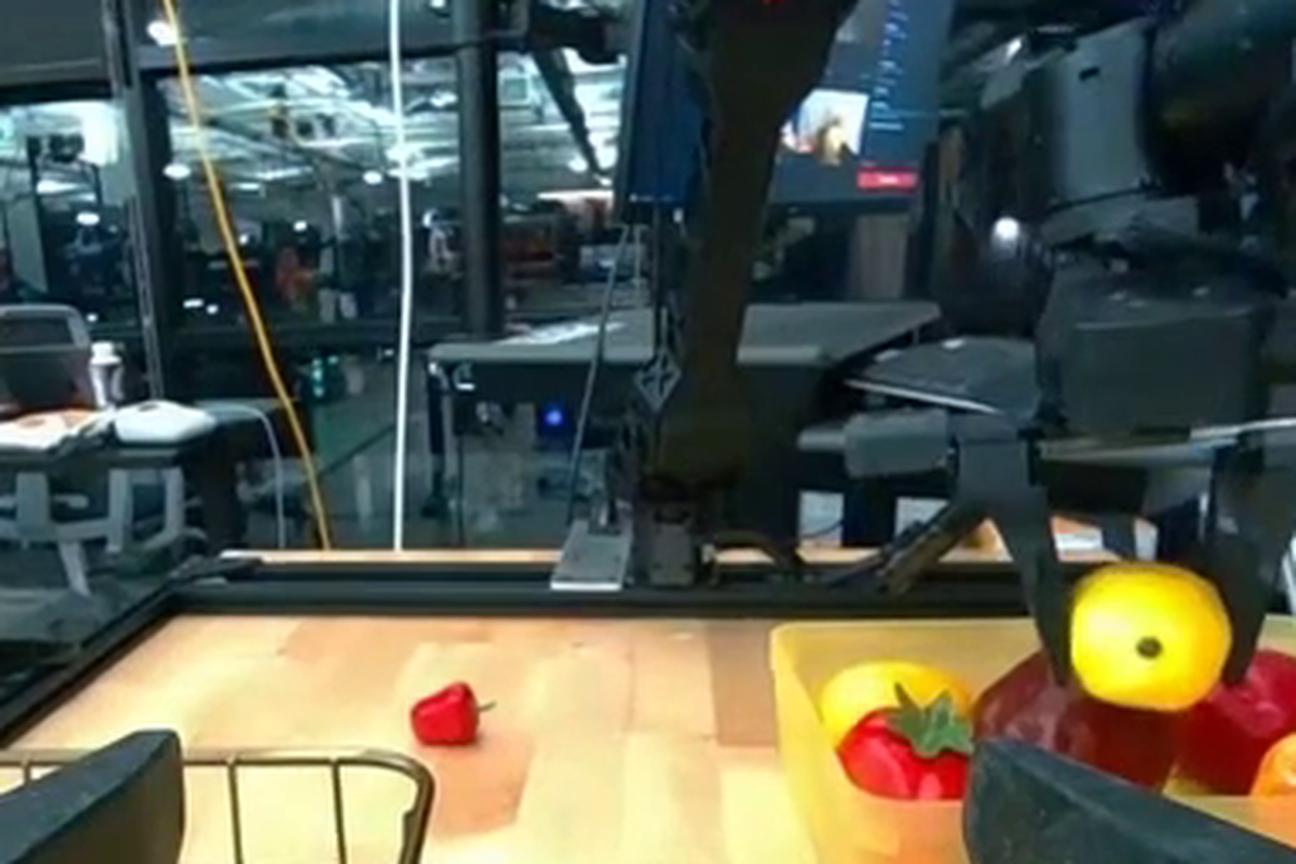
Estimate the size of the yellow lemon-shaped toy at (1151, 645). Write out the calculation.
Physical span ≈ 4.7 cm
Endpoints: (1151, 566), (1151, 709)
Apparent span = 709 − 566 = 143 px
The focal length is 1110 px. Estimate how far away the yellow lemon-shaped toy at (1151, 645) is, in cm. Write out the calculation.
Depth = focal length × physical span ÷ apparent span = 1110 × 4.7 ÷ 143 = 36.5 cm
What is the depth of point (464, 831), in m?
0.496
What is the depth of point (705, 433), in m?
0.711
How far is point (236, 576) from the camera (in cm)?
86.1
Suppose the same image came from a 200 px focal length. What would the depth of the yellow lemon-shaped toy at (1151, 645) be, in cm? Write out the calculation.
Depth = focal length × physical span ÷ apparent span = 200 × 4.7 ÷ 143 = 6.6 cm
